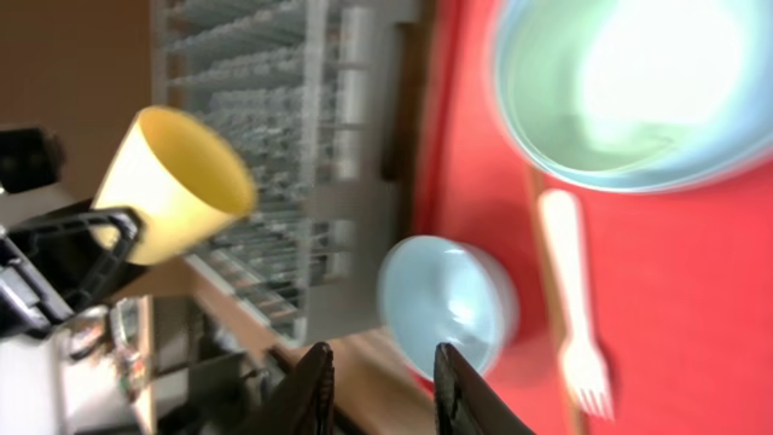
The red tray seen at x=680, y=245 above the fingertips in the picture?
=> yes
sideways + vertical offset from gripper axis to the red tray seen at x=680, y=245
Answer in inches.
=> right 6.8in, then down 1.5in
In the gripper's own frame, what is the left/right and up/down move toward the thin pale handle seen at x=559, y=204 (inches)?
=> right 4.8in, then down 1.3in
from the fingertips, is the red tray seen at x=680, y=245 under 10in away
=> yes
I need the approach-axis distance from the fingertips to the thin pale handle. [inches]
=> 7.0in
